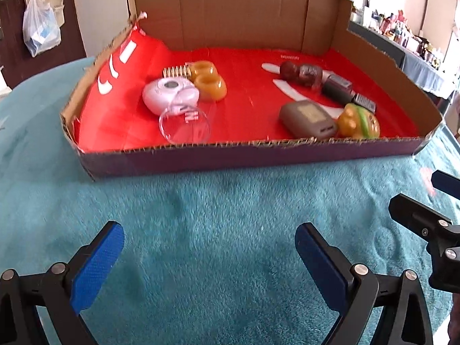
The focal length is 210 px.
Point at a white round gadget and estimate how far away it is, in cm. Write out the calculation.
Location: (160, 93)
Edge pixels: (143, 101), (196, 88)
Size in the image = √((196 − 143)² + (101 − 88)²) = 55 px
Physical size ≈ 5.0 cm
Depth = focal length × physical size ÷ size in the image = 210 × 5.0 ÷ 55 = 19.1 cm
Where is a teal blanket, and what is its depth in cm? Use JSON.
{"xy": [209, 291], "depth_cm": 10.2}
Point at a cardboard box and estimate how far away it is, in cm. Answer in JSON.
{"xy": [194, 10], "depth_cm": 25.9}
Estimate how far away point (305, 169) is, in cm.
15.7
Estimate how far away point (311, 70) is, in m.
0.224
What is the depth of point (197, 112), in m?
0.197
